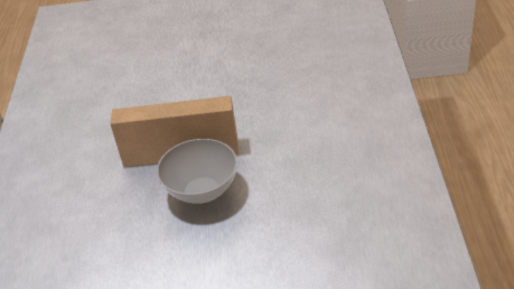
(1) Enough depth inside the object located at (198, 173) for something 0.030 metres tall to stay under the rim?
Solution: yep
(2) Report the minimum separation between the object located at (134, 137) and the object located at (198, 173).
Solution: about 0.017 metres
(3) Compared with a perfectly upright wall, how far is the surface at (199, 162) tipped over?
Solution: about 39 degrees
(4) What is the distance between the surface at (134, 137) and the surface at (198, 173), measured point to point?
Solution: about 0.114 metres
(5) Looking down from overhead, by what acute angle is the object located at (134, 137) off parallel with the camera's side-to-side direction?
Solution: about 3 degrees
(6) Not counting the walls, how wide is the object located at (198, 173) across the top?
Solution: about 0.115 metres
